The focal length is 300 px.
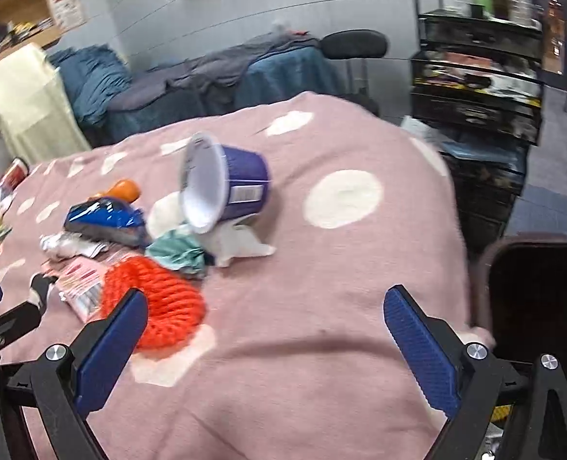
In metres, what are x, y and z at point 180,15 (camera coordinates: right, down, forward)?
(-0.707, -1.496, 1.599)

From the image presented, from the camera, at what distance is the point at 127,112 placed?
134.2 centimetres

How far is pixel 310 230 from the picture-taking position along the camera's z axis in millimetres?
243

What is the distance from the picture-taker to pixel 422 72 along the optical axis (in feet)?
1.931

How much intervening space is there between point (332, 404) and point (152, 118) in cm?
140.3

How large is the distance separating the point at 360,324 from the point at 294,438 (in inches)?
2.75

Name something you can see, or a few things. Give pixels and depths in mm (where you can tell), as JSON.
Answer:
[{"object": "cup", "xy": [226, 188], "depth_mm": 234}, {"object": "net bag", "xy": [158, 307]}, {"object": "dark bin", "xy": [557, 331]}]

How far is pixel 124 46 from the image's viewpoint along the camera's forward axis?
2233 mm

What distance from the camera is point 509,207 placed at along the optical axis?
719 mm

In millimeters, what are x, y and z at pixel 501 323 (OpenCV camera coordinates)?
(304, 136, 320)

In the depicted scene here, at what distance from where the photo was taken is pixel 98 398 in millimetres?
63

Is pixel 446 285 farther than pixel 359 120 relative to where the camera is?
No

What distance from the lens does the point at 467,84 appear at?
0.493 meters

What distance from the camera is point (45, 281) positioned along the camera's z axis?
24.4cm

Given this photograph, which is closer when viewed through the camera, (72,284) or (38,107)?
(72,284)

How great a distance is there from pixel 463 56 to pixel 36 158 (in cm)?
184.7

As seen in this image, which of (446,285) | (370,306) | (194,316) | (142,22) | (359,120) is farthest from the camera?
(142,22)

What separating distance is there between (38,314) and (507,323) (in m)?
0.505
